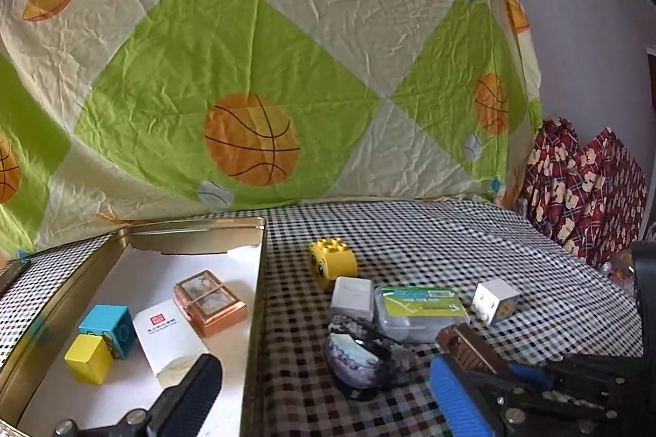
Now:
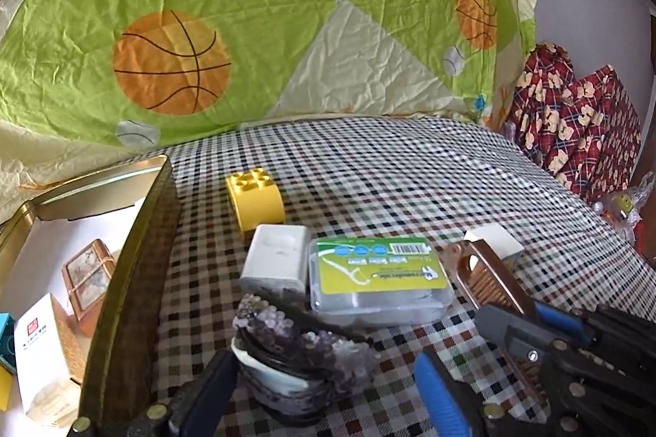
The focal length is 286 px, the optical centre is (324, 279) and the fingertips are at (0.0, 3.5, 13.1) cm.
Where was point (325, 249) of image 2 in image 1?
[387, 292]
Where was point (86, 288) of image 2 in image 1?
[205, 302]
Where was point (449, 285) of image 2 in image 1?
[466, 314]
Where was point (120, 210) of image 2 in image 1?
[212, 254]
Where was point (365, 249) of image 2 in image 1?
[412, 293]
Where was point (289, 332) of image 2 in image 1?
[364, 337]
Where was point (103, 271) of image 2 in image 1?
[222, 292]
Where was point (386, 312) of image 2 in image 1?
[427, 329]
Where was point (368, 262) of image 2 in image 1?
[415, 300]
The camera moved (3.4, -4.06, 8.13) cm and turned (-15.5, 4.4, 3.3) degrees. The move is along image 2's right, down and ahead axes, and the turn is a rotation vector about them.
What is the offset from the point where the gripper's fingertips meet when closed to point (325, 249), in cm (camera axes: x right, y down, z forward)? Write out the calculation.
Match in image 1: (387, 292)
Lens distortion: small
Corrected for the turn = (387, 292) rotated by (15.5, -4.4, -3.3) degrees = (364, 211)
Shift in x = 364 - 325 = 39 px
Pixels from centre = 364 - 324 = 40 px
Depth = (focal length × move right - pixels from centre × move ahead) / shift = (286 × 3.4 - 40 × 8.13) / 39 = (972.4 - 325.2) / 39 = 647.2 / 39 = 16.6 cm
Right of the camera = (x - centre x) × depth / focal length = (325 - 324) × 16.6 / 286 = 0.1 cm
Down from the camera = (y - centre y) × depth / focal length = (249 - 279) × 16.6 / 286 = -1.7 cm
Offset = (right, down, depth) - fingertips = (0.1, -1.7, 16.6) - (0.0, 3.5, 13.1) = (0.1, -5.2, 3.5) cm
Is that point where the fingertips would close? no
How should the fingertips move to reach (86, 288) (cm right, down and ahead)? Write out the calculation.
Match in image 1: (205, 302)
Lens distortion: too large to triangulate
Depth ≈ 13.5 cm
Right of the camera ≈ -15.2 cm
Down from the camera ≈ 0.6 cm
Offset = (right, down, depth) - fingertips = (-15.2, 0.6, 13.5) - (0.0, 3.5, 13.1) = (-15.2, -2.9, 0.4) cm
Is that point where the fingertips would close? no
